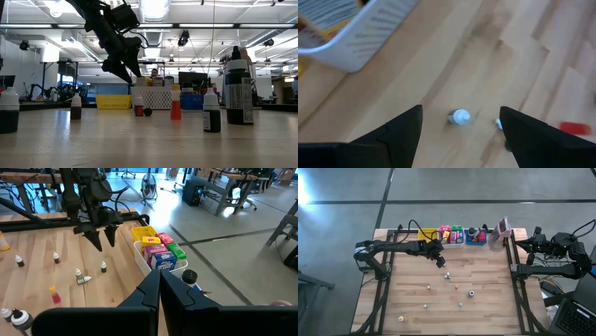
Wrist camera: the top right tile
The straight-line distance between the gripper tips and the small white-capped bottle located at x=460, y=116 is 5.8 cm.
